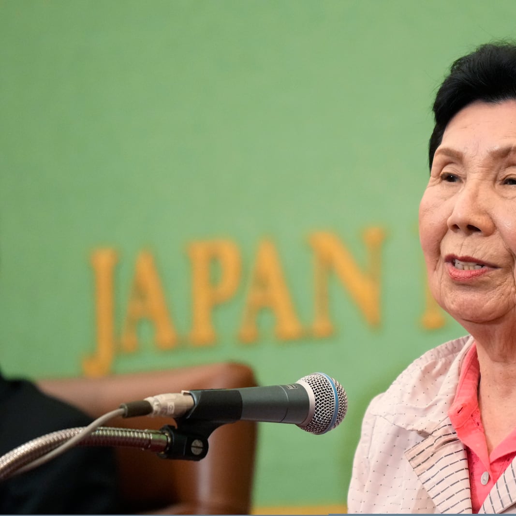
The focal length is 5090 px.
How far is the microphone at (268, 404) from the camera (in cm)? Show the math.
Edge pixels: (145, 399), (347, 399)
True size across the view ≈ 14.3 cm
Apparent size = 347 - 145 = 202 px
Depth = focal length * true size / apparent size = 5090 * 14.3 / 202 = 360.3 cm
